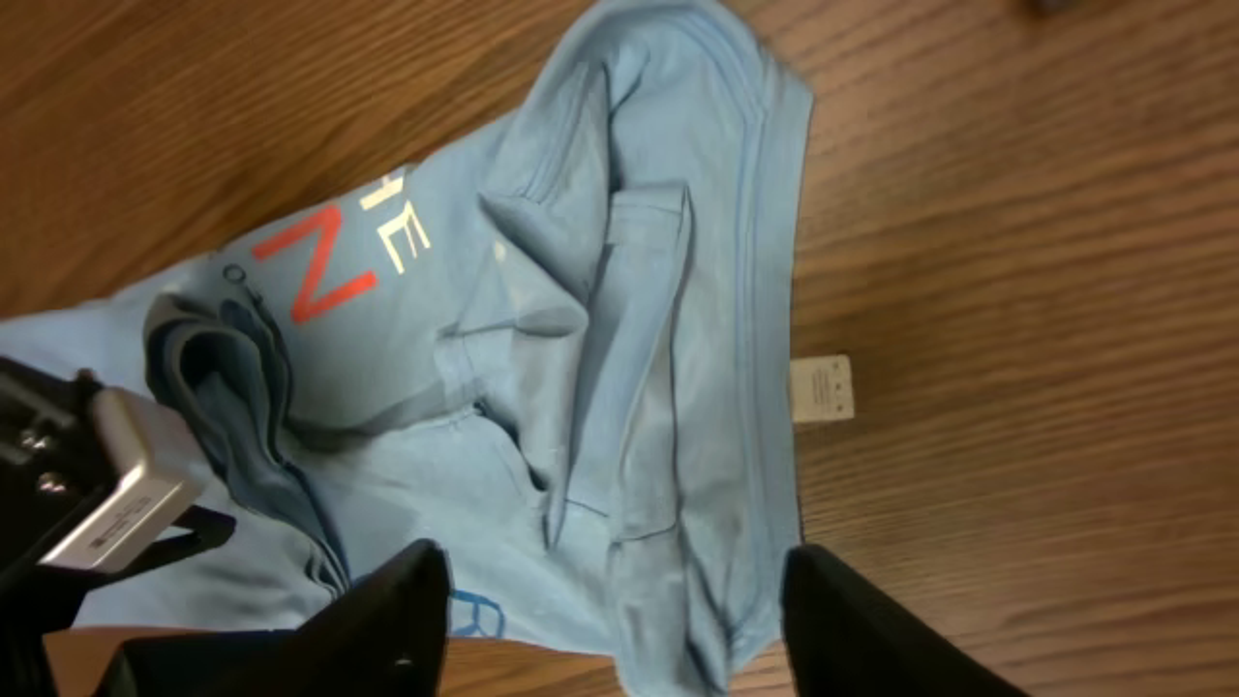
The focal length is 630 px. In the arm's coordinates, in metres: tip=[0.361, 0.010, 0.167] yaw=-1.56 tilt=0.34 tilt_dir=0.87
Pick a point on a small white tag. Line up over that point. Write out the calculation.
Small white tag: at (823, 403)
Spot straight below the gripper: (724, 344)
Error right in the picture ≈ 0.041 m
Error up in the picture ≈ -0.021 m
Picture right, in the arm's axes = (cos(yaw), sin(yaw)) = (cos(-1.56), sin(-1.56)) = (0.011, -1.000)
Picture up, in the arm's axes = (-sin(yaw), cos(yaw)) = (1.000, 0.011)
Move = error right · picture right + error up · picture up = 0.041 · (0.011, -1.000) + (-0.021) · (1.000, 0.011) = (-0.021, -0.041) m
New position = tip + move = (0.361, 0.010) + (-0.021, -0.041) = (0.340, -0.031) m
Distance to move = √((-0.021)² + (-0.041)²) = 0.046 m
Already lined up (within 0.02 m)? 0.046 ≥ 0.02, so no
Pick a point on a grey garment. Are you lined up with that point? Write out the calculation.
Grey garment: at (467, 364)
Spot straight below the gripper: (724, 344)
Error right in the picture ≈ -0.111 m
Error up in the picture ≈ -0.013 m
Picture right, in the arm's axes = (cos(yaw), sin(yaw)) = (cos(-1.56), sin(-1.56)) = (0.011, -1.000)
Picture up, in the arm's axes = (-sin(yaw), cos(yaw)) = (1.000, 0.011)
Move = error right · picture right + error up · picture up = -0.111 · (0.011, -1.000) + (-0.013) · (1.000, 0.011) = (-0.014, 0.111) m
New position = tip + move = (0.361, 0.010) + (-0.014, 0.111) = (0.347, 0.121) m
Distance to move = √((-0.014)² + 0.111²) = 0.112 m
Lined up (within 0.02 m)? 0.112 ≥ 0.02, so no
